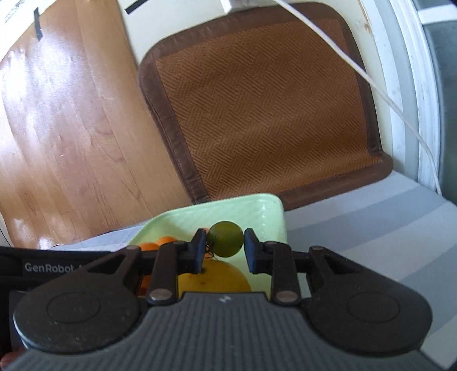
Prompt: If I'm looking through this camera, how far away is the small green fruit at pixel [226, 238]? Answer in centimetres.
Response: 13.1 centimetres

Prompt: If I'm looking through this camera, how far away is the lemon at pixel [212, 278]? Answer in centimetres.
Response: 13.0 centimetres

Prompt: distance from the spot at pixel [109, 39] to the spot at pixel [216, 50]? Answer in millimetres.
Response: 204 millimetres

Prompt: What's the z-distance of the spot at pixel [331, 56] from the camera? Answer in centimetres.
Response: 27.4 centimetres

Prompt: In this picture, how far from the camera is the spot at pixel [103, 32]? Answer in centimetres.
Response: 27.2 centimetres

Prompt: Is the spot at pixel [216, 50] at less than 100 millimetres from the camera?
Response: No

